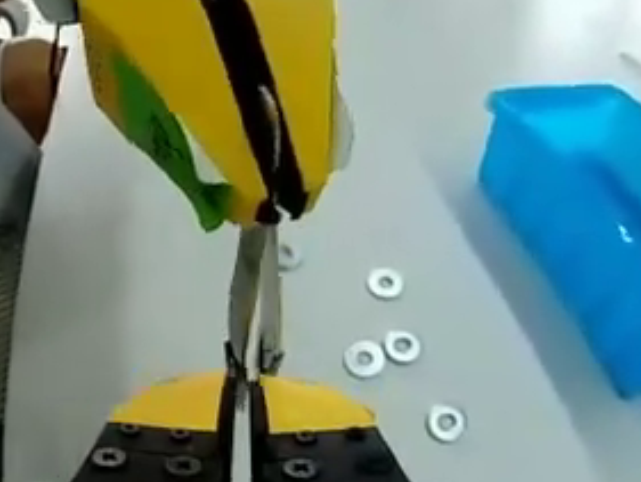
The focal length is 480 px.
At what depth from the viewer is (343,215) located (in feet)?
0.791

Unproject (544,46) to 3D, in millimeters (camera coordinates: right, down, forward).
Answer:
(237, -186, 430)

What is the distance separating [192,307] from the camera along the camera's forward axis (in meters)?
0.194

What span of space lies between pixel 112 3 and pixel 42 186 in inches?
7.96

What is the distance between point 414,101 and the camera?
1.066 feet

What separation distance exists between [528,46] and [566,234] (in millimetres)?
303

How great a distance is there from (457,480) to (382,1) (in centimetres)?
46.9

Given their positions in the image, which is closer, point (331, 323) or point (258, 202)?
point (258, 202)

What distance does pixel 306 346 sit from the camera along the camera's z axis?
18.8cm

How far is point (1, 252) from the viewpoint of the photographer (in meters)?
0.212

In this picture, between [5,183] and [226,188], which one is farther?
[5,183]

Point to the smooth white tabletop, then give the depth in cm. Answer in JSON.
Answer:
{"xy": [537, 478], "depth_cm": 15.3}

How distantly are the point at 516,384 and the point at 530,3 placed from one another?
0.545m

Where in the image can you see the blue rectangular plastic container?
(630, 225)

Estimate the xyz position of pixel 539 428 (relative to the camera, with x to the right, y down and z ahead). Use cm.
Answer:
(8.8, 7.6, 16.7)

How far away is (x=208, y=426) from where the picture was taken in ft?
0.291

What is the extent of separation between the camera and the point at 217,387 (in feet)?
0.346

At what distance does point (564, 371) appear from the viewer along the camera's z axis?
18.6 cm

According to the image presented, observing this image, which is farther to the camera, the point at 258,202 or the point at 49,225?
the point at 49,225
